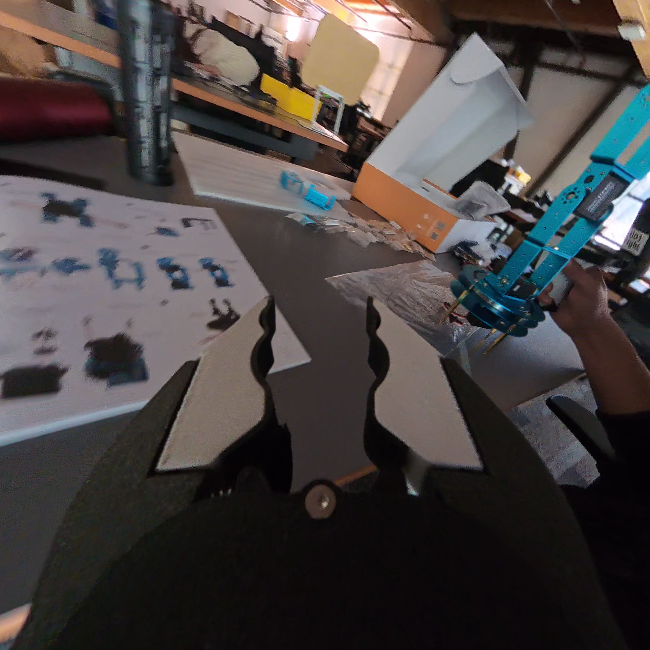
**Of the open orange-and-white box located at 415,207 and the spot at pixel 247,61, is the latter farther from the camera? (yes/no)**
Yes

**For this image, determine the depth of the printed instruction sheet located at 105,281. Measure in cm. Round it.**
The camera is 22 cm from the printed instruction sheet located at 105,281.

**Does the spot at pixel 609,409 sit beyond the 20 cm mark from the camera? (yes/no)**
Yes

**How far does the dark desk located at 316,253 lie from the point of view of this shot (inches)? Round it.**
About 16 in from the camera.

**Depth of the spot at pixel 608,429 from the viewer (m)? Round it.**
I'd estimate 0.41 m.

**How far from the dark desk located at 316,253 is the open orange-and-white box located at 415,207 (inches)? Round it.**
My estimate is 14 in.

